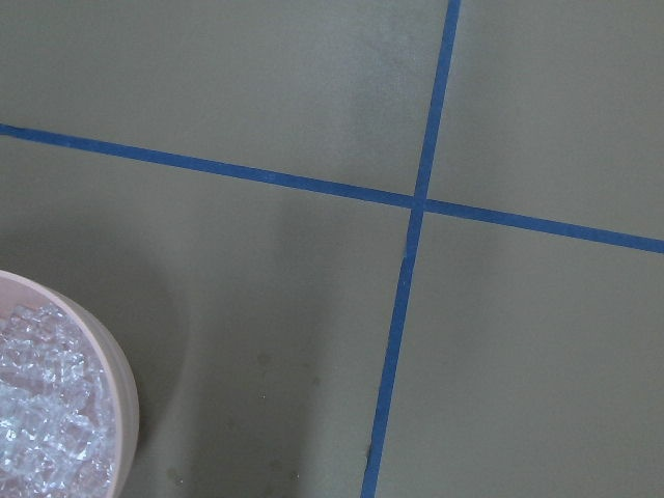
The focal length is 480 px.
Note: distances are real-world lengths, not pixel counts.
I'm wondering how far the spot at pixel [577, 302] is from the spot at pixel [223, 120]. -> 31.3 cm.
Please tell me the depth of the spot at pixel [170, 78] as seen from the camera. -> 39.8 cm.
Depth to the spot at pixel [256, 396], please. -> 36.3 cm.
